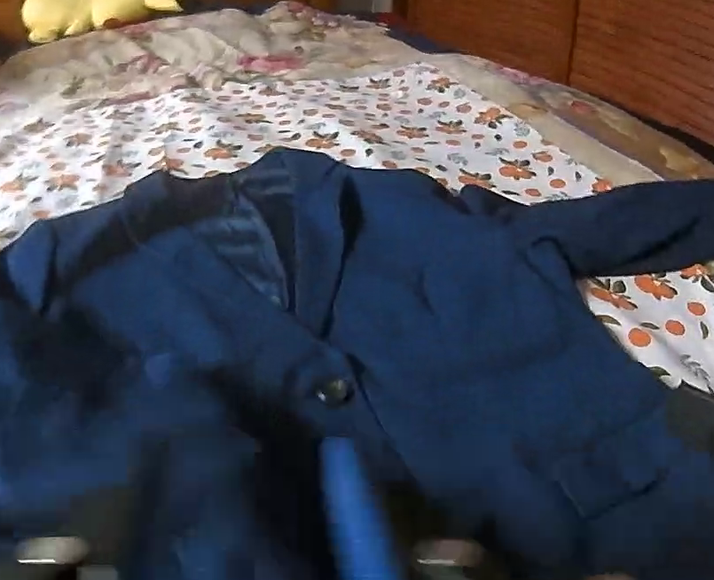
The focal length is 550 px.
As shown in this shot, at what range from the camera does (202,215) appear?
1.709 feet

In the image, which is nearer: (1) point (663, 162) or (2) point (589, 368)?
(2) point (589, 368)

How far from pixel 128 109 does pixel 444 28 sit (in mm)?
992

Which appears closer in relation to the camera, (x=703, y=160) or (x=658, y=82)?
(x=703, y=160)

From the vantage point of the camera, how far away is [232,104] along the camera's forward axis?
0.88 meters

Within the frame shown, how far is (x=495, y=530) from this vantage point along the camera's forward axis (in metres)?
0.25

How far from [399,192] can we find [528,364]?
243mm

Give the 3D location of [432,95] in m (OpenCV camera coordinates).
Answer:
(0.139, -0.333, 0.900)

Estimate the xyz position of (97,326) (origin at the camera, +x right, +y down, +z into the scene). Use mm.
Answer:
(-191, 27, 370)

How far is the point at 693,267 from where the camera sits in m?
0.50

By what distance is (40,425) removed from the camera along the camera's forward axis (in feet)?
0.89

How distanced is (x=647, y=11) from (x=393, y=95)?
0.54m

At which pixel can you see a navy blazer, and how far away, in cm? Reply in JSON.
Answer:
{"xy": [433, 336], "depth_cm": 39.5}

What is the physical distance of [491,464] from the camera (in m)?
0.28

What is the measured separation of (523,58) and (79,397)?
1.23m

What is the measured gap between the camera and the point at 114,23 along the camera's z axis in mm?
1312

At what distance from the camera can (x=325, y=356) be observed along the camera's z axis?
364 millimetres

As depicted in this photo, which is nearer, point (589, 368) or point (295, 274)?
point (589, 368)
